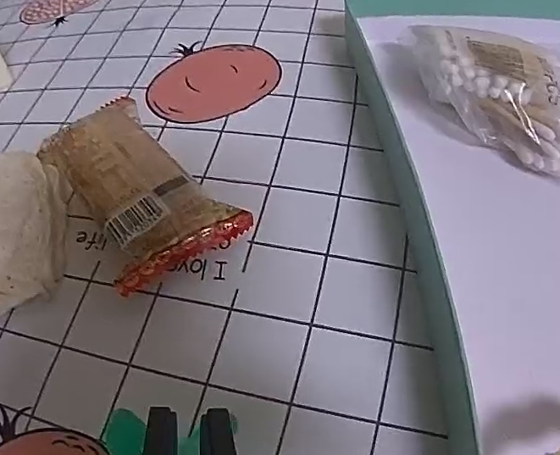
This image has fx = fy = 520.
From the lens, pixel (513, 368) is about 6 inches away.
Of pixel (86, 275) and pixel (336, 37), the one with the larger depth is pixel (336, 37).
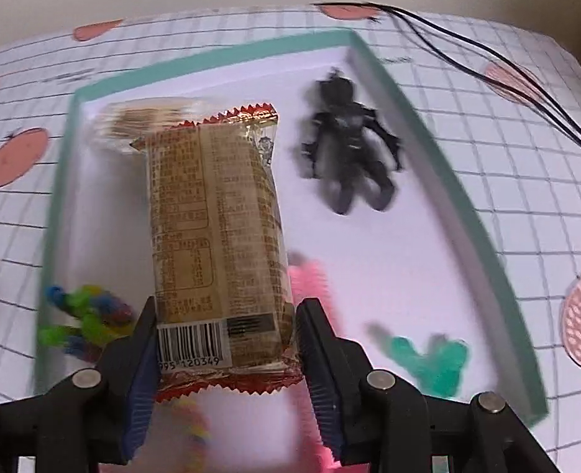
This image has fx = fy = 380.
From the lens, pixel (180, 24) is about 13 inches away.
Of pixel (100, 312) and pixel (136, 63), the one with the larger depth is pixel (136, 63).
